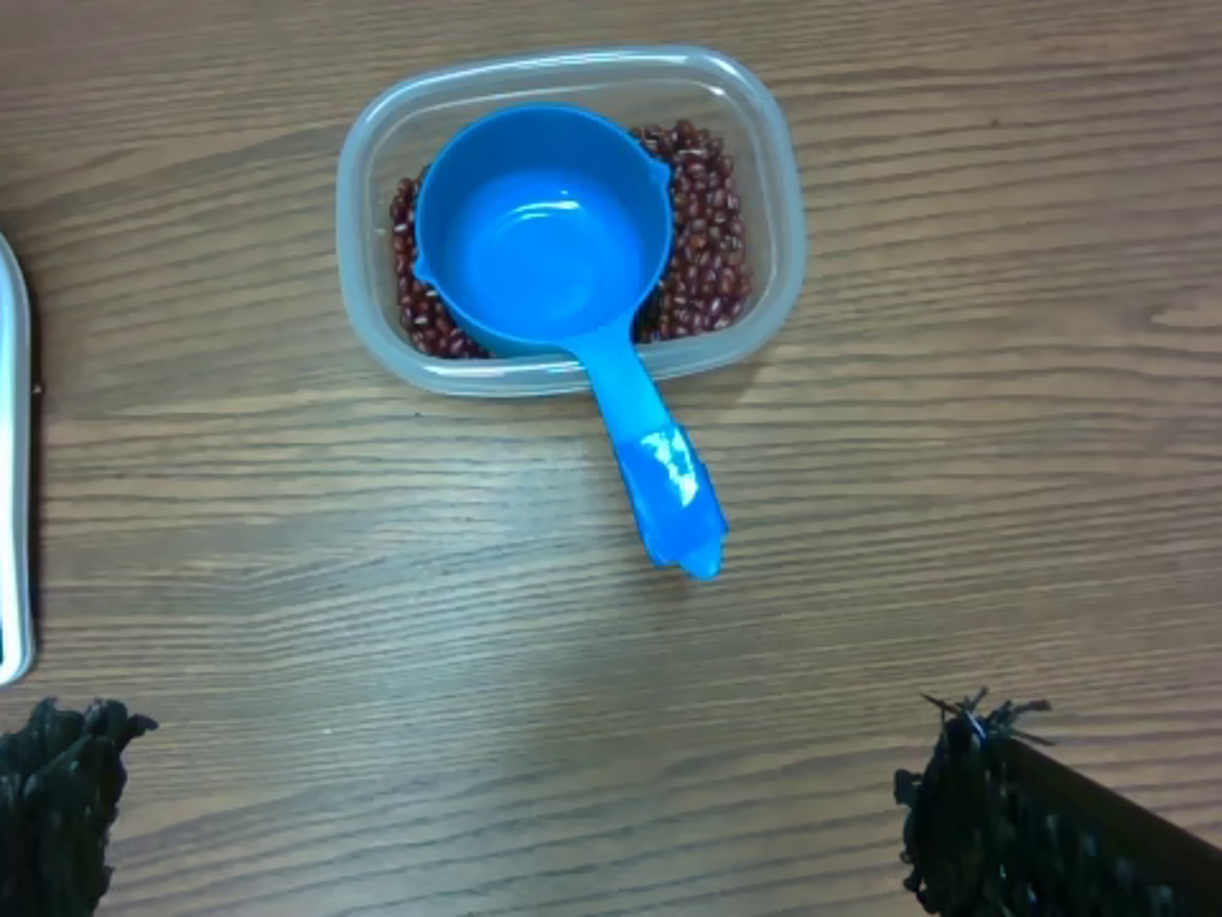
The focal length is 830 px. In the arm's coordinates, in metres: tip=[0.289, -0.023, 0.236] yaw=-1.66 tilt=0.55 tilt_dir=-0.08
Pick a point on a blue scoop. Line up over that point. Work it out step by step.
Blue scoop: at (538, 230)
Spot straight below the gripper: (536, 610)
Error right in the image ~ 0.000 m
Error up in the image ~ 0.150 m
Image right, in the arm's axes = (cos(yaw), sin(yaw)) = (cos(-1.66), sin(-1.66)) = (-0.089, -0.996)
Image up, in the arm's axes = (-sin(yaw), cos(yaw)) = (0.996, -0.089)
Move = error right * image right + error up * image up = 0.000 * (-0.089, -0.996) + 0.150 * (0.996, -0.089) = (0.149, -0.013) m
Goal = tip + move = (0.289, -0.023) + (0.149, -0.013) = (0.438, -0.036) m
Length of the move = sqrt(0.149**2 + (-0.013)**2) = 0.150 m
Lined up before the move (within 0.02 m)? 0.150 >= 0.02, so no
